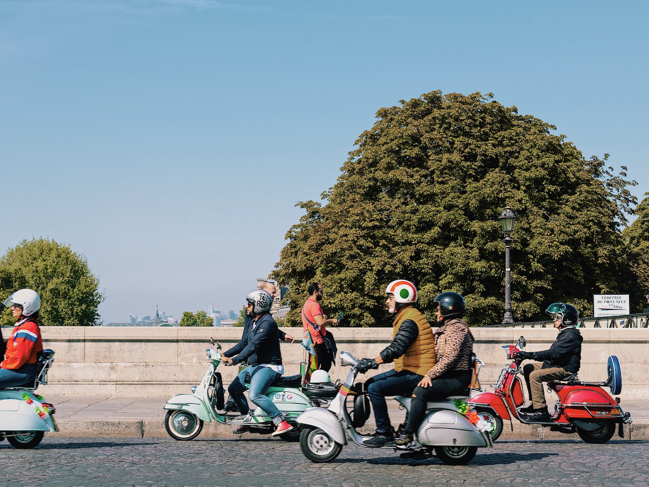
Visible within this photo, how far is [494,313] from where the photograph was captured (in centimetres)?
3232

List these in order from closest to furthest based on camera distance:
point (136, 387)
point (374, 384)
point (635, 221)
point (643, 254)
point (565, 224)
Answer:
point (374, 384), point (136, 387), point (565, 224), point (643, 254), point (635, 221)

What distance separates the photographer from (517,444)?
9101mm

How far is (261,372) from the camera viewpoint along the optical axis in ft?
28.0

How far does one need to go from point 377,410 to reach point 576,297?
97.1 feet

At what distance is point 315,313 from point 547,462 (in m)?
3.90

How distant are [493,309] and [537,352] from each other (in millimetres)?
23364

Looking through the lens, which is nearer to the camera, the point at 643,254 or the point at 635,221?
the point at 643,254

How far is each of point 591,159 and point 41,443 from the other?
116ft

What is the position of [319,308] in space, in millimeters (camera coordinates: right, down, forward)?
(-70, 861, 10641)

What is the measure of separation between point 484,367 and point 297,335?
3.12 meters

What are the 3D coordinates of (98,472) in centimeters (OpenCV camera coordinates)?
(-192, 195, 679)

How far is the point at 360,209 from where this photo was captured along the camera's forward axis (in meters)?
34.5

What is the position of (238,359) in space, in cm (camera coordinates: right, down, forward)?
(-92, 123, 854)

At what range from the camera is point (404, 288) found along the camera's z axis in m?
7.34

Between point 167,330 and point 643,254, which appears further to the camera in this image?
point 643,254

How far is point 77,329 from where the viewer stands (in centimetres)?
1288

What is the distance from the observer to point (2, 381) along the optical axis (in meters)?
7.92

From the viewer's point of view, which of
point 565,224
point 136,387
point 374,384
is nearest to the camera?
point 374,384

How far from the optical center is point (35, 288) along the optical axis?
68.1m

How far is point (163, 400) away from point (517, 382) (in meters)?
5.68

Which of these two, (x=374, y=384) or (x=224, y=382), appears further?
(x=224, y=382)

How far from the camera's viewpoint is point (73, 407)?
439 inches
